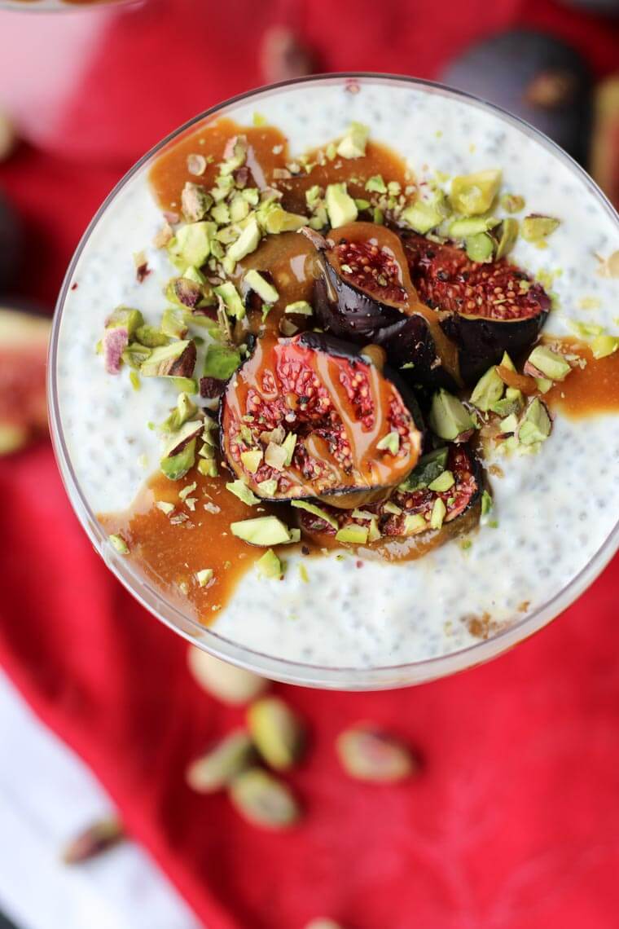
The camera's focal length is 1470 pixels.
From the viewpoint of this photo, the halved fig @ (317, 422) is 242 mm away.
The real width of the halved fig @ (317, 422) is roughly 33 mm.
